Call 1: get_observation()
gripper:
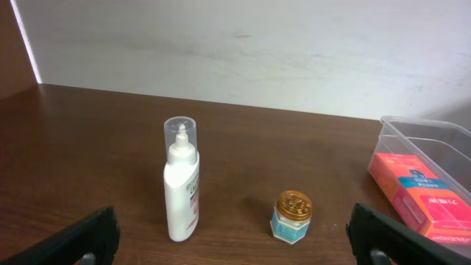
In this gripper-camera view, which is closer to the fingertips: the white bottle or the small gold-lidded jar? white bottle
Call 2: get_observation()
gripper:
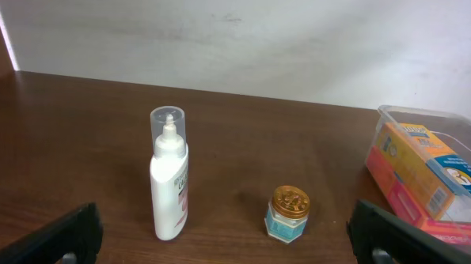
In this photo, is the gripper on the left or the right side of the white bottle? right
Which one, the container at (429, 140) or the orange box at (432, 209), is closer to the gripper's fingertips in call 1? orange box
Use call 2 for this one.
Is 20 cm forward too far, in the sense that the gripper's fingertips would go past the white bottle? Yes.
